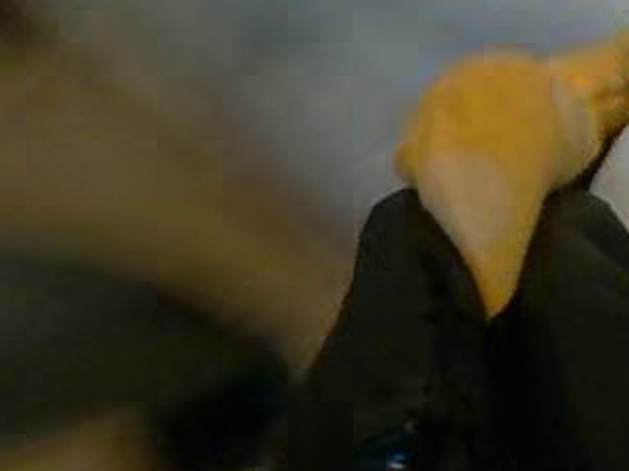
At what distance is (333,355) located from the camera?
66 millimetres

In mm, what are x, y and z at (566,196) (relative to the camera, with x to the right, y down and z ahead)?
(25, -4, 81)

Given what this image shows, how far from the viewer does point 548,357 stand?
0.063m

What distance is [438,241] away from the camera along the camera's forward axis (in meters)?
0.071

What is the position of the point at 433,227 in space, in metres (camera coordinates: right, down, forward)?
(0.011, -0.001, 0.072)

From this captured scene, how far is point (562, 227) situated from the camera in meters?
0.073

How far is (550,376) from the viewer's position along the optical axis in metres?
0.062

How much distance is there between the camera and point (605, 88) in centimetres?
11.3

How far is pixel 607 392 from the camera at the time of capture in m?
0.060

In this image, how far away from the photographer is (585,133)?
0.097 m

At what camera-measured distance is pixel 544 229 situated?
0.245 ft
